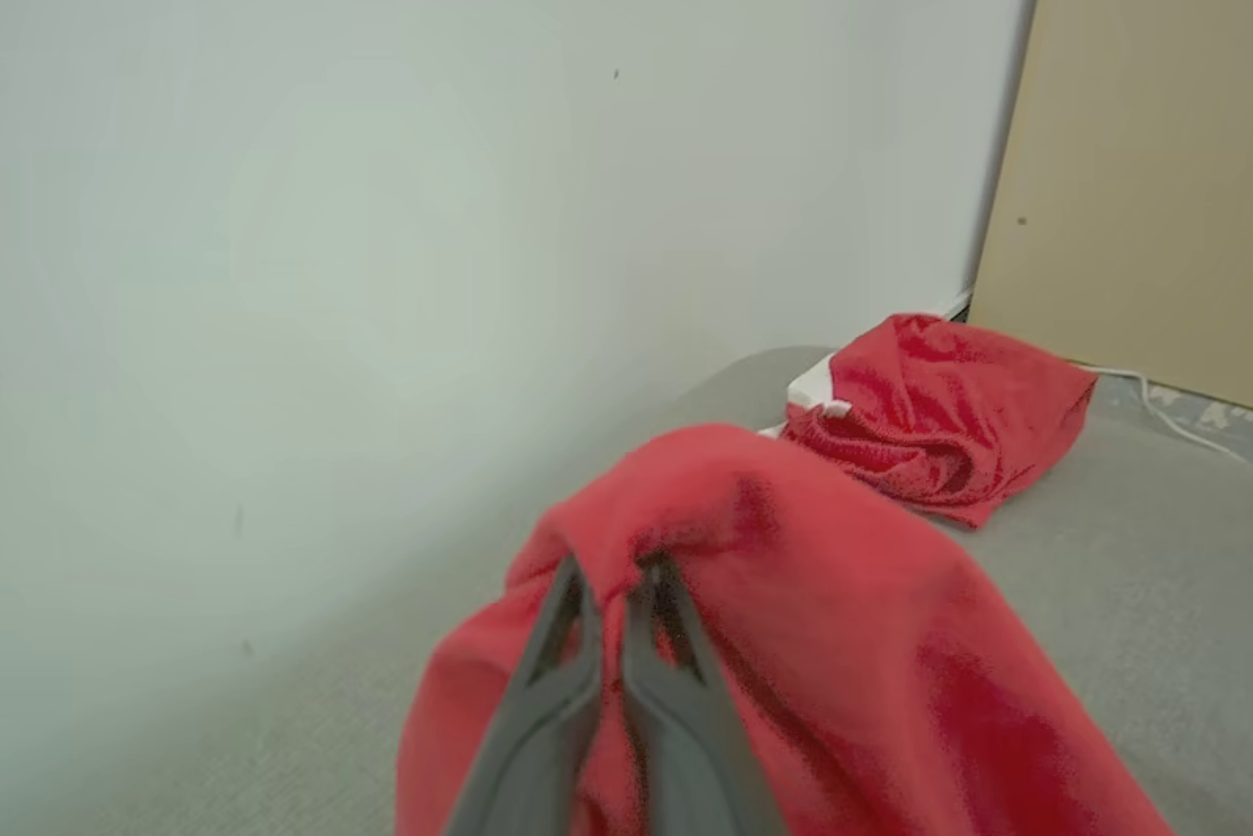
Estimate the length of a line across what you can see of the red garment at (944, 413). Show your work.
True size ≈ 14.1 cm
Opposite edges: (829, 360), (1054, 464)
Size in the image = √((1054 − 829)² + (464 − 360)²) = 248 px
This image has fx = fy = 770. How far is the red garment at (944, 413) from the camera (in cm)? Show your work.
Depth = focal length × true size ÷ size in the image = 770 × 14.1 ÷ 248 = 43.8 cm
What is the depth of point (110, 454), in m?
0.397
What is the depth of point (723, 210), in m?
0.735
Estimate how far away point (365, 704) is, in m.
0.339
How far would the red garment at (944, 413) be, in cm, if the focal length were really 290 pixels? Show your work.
Depth = focal length × true size ÷ size in the image = 290 × 14.1 ÷ 248 = 16.5 cm
